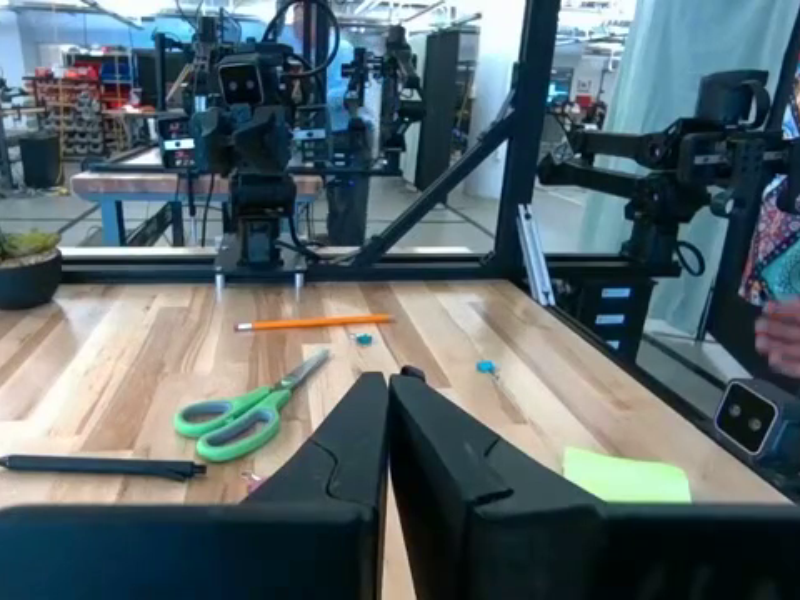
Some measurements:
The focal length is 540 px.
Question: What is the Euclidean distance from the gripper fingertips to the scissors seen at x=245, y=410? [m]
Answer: The scissors seen at x=245, y=410 sit 0.348 meters from the gripper's fingertips.

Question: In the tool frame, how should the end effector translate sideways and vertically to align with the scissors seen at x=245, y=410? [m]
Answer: In gripper coordinates, pointing the fingers straight at the scissors seen at x=245, y=410 calls for a shift of 0.092 meters left and 0.176 meters down.

